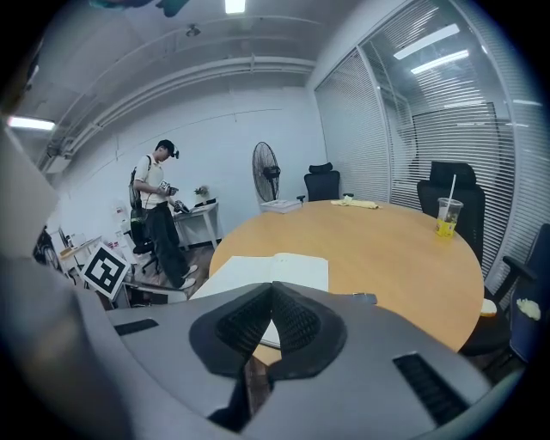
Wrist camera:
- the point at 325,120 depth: 1.6 meters
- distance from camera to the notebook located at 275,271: 0.3 meters
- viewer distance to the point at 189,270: 1.5 meters
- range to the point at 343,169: 1.6 meters
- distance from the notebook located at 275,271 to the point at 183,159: 2.3 meters
